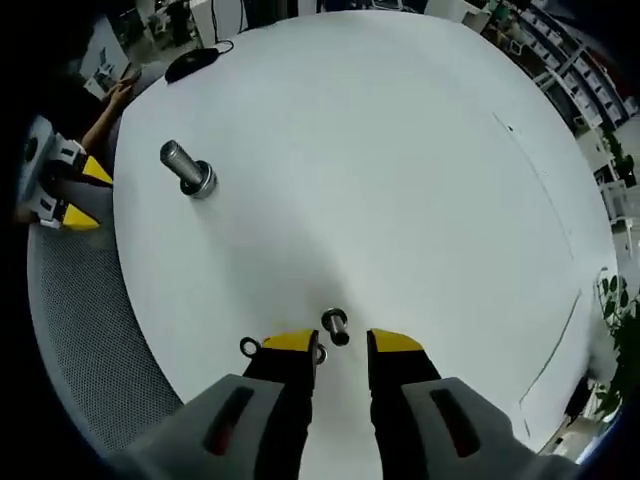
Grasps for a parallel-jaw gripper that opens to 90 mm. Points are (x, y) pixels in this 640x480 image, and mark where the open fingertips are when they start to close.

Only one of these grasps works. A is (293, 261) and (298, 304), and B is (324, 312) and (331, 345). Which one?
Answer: B

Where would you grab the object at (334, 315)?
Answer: [[333, 306], [339, 347]]

